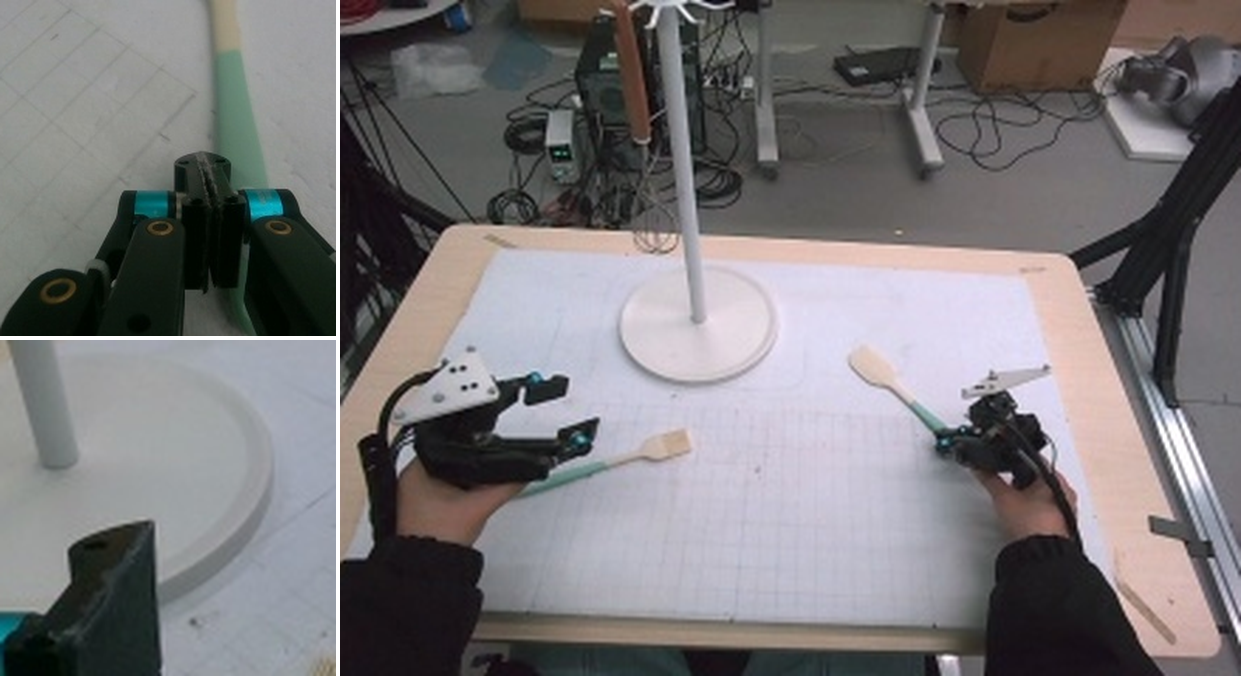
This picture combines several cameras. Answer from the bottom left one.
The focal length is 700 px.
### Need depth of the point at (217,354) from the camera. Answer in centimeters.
44.9 cm

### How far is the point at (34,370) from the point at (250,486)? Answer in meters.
0.108 m

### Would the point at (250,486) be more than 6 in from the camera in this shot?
yes

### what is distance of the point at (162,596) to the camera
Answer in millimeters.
289 mm

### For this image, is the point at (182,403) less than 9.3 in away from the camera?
no

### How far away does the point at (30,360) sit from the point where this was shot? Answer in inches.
12.5 in

